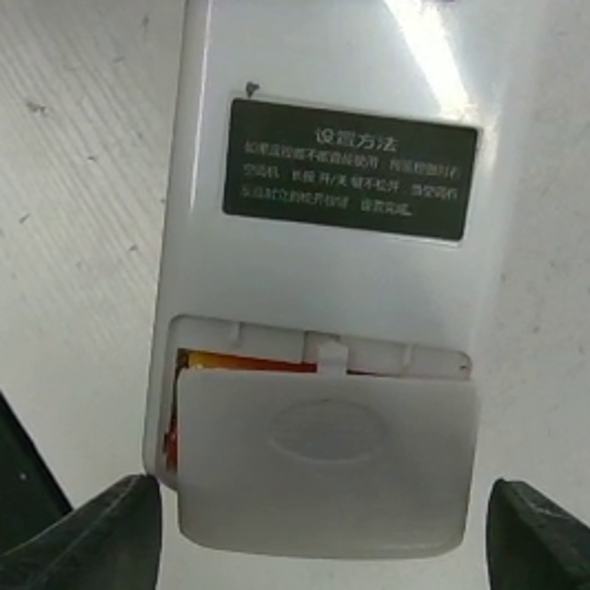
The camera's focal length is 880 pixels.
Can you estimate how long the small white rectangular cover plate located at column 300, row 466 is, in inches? 1.8 in
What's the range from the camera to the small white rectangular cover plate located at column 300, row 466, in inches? 5.4 in
